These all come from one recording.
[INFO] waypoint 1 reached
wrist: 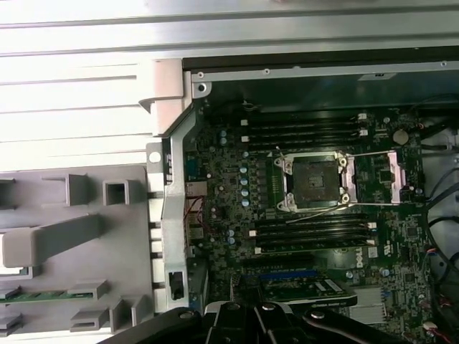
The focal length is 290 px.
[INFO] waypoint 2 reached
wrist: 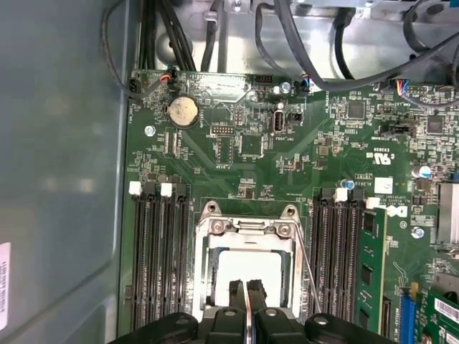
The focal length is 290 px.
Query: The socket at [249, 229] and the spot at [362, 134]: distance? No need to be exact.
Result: Estimated: 4 inches.
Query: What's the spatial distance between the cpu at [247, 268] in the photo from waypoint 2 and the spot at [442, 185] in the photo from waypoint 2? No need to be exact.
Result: Close to 6 inches.
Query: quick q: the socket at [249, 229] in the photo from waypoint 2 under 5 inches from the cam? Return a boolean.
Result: False
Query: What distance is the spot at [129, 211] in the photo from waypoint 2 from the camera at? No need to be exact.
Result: About 8 inches from the camera.
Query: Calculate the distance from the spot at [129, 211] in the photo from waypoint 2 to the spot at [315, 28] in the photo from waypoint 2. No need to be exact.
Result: ~8 inches
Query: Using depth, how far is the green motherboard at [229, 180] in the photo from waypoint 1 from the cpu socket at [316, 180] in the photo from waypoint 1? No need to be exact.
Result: Roughly 4 inches in a straight line.
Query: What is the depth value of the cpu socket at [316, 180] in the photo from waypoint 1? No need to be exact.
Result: Maybe 14 inches.
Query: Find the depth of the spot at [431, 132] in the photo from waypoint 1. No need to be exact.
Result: About 15 inches.
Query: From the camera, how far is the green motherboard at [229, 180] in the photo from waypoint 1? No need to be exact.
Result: That's 14 inches.
